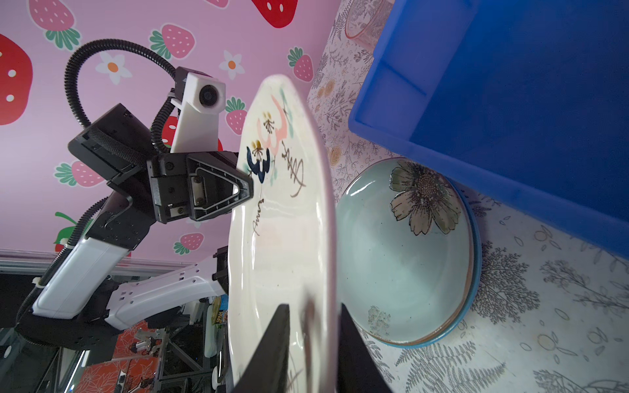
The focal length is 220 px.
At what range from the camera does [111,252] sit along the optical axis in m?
0.306

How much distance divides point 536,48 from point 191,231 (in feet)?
2.669

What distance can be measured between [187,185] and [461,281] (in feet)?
0.901

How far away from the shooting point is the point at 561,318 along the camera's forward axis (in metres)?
0.158

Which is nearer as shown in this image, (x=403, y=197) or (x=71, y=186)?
(x=403, y=197)

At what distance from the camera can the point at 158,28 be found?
0.502 metres

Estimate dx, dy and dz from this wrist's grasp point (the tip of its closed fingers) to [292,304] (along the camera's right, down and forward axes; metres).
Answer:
(-0.008, 0.003, 0.018)

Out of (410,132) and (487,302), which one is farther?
(410,132)

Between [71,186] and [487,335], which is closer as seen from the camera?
[487,335]

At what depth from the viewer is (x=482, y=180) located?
5.19 inches

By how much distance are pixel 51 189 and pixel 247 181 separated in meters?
0.664

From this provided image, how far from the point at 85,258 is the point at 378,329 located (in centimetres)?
39.5

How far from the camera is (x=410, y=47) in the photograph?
0.805 ft

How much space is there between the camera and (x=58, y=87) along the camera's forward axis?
477mm

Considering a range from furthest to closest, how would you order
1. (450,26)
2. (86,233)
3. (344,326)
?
1. (86,233)
2. (450,26)
3. (344,326)

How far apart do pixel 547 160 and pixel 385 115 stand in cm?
14.9

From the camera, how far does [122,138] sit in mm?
245

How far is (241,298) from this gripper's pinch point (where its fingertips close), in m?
0.131

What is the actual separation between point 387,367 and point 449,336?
91 mm

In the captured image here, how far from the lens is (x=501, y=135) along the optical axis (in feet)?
0.676

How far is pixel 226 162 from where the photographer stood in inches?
9.12

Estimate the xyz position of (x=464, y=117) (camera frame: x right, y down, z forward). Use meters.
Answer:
(0.166, -0.075, 0.238)

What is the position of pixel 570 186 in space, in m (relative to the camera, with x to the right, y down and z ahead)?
(0.192, -0.003, 0.163)

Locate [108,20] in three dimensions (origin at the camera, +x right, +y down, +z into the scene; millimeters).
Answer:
(-431, -341, 468)

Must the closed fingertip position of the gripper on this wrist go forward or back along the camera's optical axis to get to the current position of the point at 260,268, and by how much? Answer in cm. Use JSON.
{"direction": "forward", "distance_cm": 8.0}

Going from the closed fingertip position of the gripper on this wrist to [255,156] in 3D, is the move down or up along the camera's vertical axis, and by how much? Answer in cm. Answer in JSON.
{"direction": "up", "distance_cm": 7.7}

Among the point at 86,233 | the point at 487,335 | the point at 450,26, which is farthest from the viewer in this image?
the point at 86,233
